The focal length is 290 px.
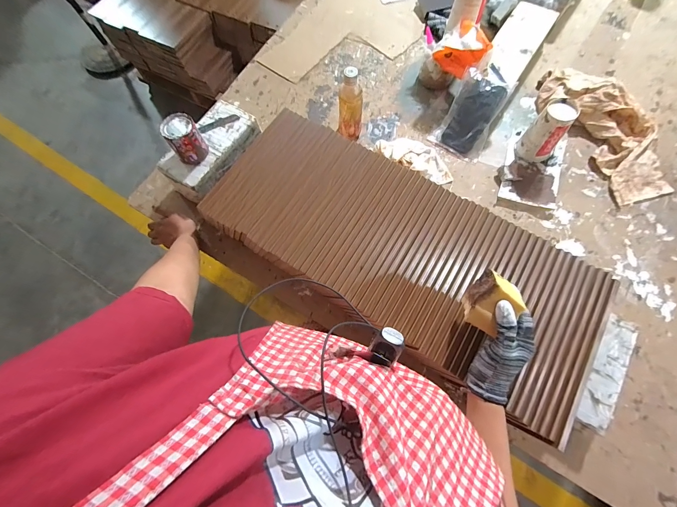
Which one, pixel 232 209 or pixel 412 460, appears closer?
pixel 412 460

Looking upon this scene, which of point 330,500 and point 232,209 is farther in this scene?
point 232,209

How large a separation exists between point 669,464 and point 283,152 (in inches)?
35.39

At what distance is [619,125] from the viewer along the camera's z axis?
2.397ft

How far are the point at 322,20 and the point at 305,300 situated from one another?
2.778 ft

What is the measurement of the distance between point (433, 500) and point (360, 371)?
92 mm

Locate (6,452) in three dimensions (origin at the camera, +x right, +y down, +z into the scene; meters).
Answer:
(-0.156, 0.094, 0.137)

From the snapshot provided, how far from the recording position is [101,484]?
5.75 inches

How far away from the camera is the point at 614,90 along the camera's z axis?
703mm

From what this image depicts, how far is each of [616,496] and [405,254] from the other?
0.54 meters

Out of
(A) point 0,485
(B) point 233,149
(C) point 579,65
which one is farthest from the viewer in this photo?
(C) point 579,65

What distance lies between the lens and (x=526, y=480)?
1.23 meters

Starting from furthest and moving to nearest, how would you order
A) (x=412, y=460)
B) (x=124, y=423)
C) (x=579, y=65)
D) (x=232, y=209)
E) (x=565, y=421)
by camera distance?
(x=579, y=65) → (x=232, y=209) → (x=565, y=421) → (x=412, y=460) → (x=124, y=423)

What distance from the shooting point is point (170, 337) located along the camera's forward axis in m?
0.32

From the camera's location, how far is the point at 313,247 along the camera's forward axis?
1.779 ft

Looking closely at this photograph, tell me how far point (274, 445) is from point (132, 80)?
2697mm

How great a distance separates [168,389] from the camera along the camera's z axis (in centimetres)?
20.6

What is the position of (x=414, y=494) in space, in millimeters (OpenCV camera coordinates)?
(49, 154, 187)

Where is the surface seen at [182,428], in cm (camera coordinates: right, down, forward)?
(-9.5, 10.7, 17.8)

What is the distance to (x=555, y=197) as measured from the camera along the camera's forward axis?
2.251 ft

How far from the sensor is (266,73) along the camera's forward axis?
2.736ft

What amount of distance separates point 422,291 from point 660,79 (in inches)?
37.45

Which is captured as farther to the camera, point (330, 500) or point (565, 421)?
point (565, 421)
